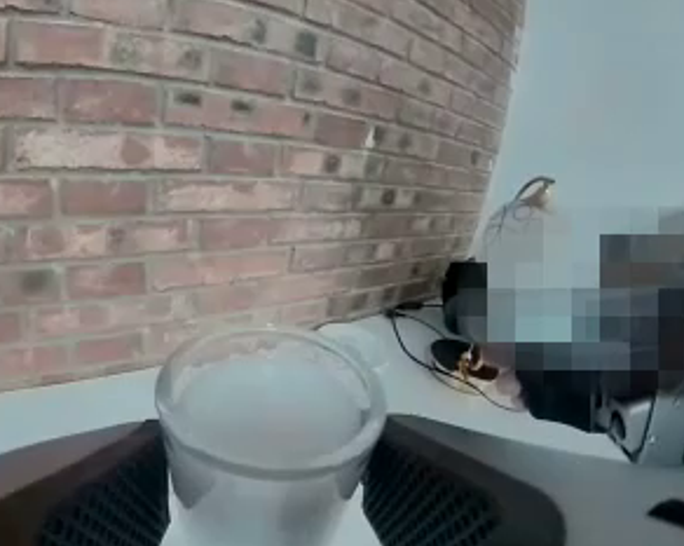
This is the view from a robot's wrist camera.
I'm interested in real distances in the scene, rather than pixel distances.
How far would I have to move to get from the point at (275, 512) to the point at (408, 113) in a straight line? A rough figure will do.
About 28 in
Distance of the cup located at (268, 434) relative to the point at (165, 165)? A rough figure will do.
About 16 in
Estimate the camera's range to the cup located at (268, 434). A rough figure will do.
About 3 in
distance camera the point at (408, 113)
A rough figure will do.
About 26 in
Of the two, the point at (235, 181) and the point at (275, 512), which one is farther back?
The point at (235, 181)
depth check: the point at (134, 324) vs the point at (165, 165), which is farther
The point at (134, 324)
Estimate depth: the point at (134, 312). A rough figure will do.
About 18 in
